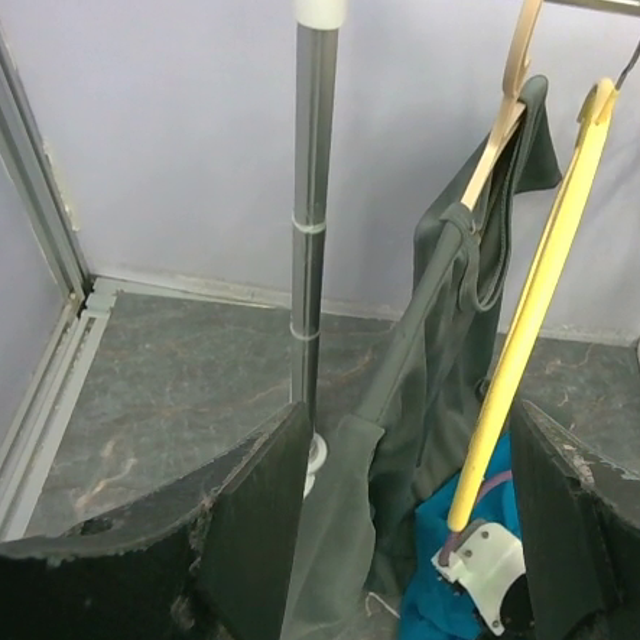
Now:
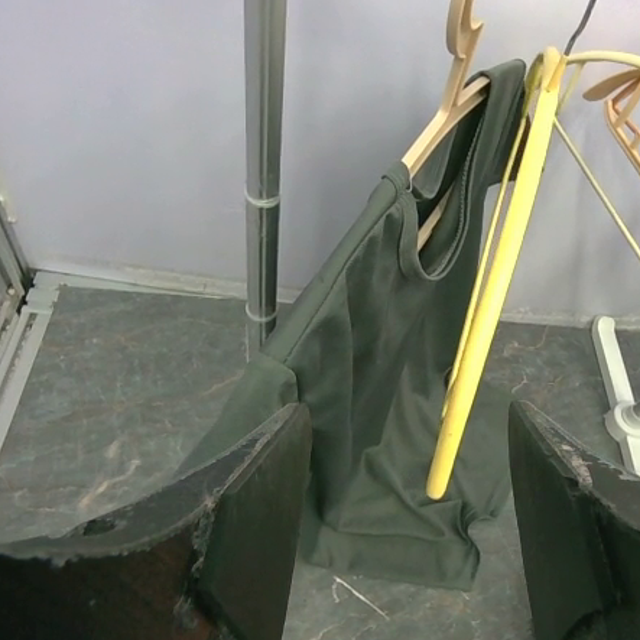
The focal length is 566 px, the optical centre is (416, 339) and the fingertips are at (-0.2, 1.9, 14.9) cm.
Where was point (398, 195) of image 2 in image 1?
[463, 238]
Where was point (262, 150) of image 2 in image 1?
[310, 182]
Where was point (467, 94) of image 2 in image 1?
[510, 124]
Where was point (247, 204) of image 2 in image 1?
[294, 228]
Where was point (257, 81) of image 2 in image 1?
[308, 120]
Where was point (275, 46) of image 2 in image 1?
[325, 91]
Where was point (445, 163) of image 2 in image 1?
[488, 192]
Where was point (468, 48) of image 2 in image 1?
[519, 85]
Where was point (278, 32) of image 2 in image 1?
[328, 74]
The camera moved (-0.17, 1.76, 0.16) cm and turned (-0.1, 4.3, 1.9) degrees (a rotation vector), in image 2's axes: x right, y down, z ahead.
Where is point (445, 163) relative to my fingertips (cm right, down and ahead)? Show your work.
Same point in image 1: (488, 192)
Lens distortion: small
Corrected for the turn = (488, 192) rotated by (0.1, -4.3, -1.9) degrees = (440, 190)
Shift in y = 190 - 163 = 27 px
Pixels from centre = 190 - 339 = -149 px
Depth = (focal length * move down - pixels from centre * move ahead) / shift = (566 * 1.76 - (-149) * 0.16) / 27 = (996.16 - (-23.84)) / 27 = 1020 / 27 = 37.8 cm
Right of the camera = (x - centre x) * depth / focal length = (445 - 416) * 37.8 / 566 = 1.9 cm
Down from the camera = (y - centre y) * depth / focal length = (163 - 339) * 37.8 / 566 = -11.8 cm
From the fingertips = (right, down, depth) - fingertips = (1.9, -11.8, 37.8) - (-0.2, 1.9, 14.9) = (2.1, -13.7, 22.9) cm
Would the fingertips close on that exact spot? no
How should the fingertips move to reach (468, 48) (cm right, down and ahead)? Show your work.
Same point in image 1: (519, 85)
Lens distortion: small
Corrected for the turn = (519, 85) rotated by (0.1, -4.3, -1.9) degrees = (467, 84)
Shift in y = 84 - 48 = 36 px
Pixels from centre = 84 - 339 = -255 px
Depth = (focal length * move down - pixels from centre * move ahead) / shift = (566 * 1.76 - (-255) * 0.16) / 36 = (996.16 - (-40.8)) / 36 = 1036.96 / 36 = 28.8 cm
Right of the camera = (x - centre x) * depth / focal length = (468 - 416) * 28.8 / 566 = 2.6 cm
Down from the camera = (y - centre y) * depth / focal length = (48 - 339) * 28.8 / 566 = -14.8 cm
From the fingertips = (right, down, depth) - fingertips = (2.6, -14.8, 28.8) - (-0.2, 1.9, 14.9) = (2.8, -16.7, 13.9) cm
Would the fingertips close on that exact spot? no
